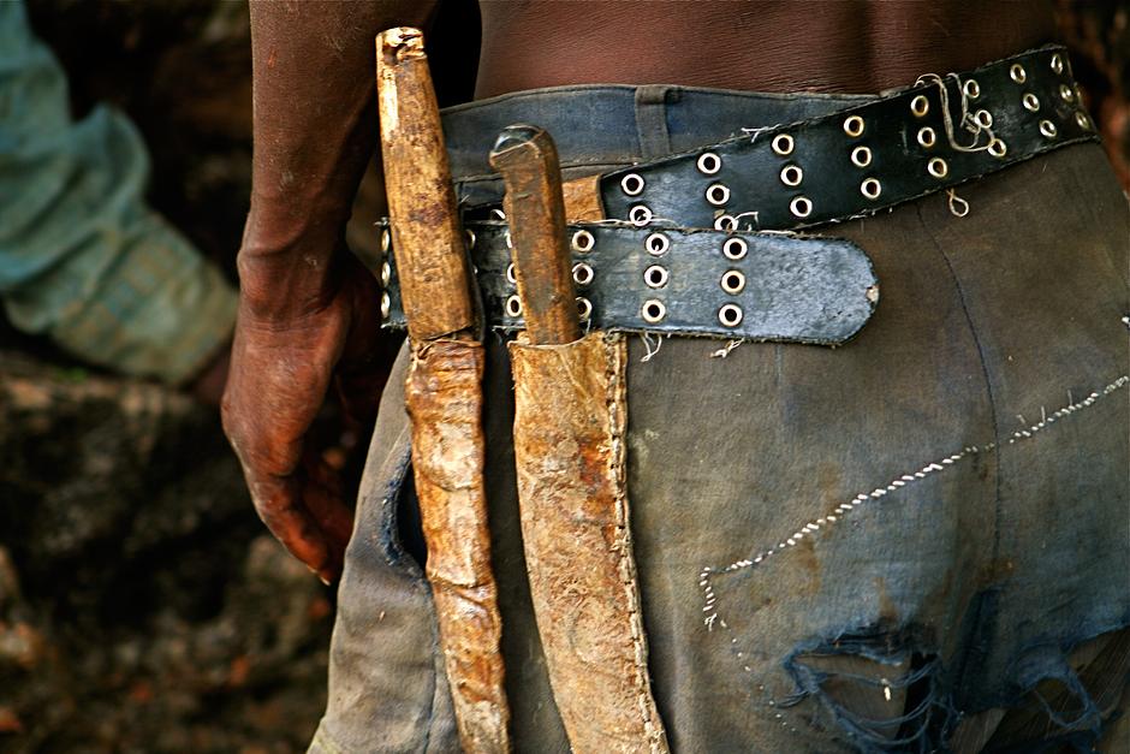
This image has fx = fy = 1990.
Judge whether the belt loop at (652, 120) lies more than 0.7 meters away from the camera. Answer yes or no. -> yes
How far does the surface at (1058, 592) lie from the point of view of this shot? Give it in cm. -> 104.5
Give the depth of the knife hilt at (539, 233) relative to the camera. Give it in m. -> 0.978
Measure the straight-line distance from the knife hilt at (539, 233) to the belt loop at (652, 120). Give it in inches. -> 3.4
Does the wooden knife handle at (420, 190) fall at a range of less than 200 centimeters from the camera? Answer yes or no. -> yes
